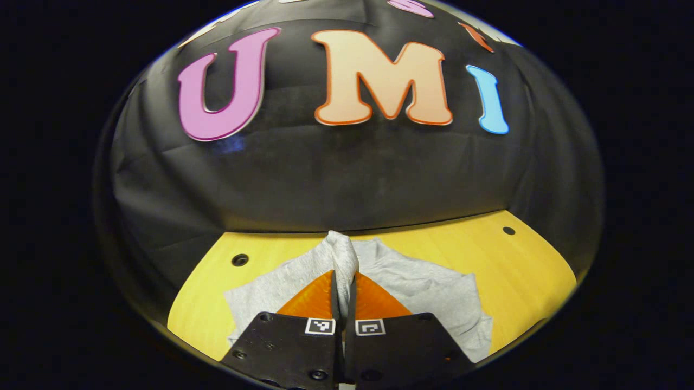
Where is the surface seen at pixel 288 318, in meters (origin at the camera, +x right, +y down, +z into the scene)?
(-0.028, 0.066, 0.061)

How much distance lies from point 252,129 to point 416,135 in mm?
375

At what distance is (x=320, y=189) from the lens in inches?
16.54

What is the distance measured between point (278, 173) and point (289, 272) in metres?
0.251

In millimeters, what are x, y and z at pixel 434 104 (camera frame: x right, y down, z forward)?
(214, -258, 325)

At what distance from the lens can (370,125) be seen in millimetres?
350

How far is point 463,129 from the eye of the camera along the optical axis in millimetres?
352

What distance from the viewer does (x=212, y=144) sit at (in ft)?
0.986

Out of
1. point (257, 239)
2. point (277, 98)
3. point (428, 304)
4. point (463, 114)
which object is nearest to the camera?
point (428, 304)

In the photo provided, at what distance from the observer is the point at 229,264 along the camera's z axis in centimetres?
33.9

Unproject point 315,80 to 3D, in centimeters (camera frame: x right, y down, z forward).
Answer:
(-6.6, -27.8, 28.0)

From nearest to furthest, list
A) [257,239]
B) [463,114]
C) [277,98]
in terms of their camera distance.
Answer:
[277,98], [463,114], [257,239]

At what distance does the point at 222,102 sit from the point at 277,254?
44.1 centimetres

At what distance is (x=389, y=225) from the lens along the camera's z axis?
48.4cm

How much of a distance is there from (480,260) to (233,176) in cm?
66.4

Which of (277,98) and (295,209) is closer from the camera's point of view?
(277,98)

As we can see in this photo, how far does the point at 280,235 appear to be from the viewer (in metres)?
0.464

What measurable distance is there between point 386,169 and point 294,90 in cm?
29.7

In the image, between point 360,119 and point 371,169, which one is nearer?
point 360,119

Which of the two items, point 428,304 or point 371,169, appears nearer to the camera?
point 428,304

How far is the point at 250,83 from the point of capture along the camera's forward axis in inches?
9.68

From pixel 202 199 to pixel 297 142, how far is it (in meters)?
0.331

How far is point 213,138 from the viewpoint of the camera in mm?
292
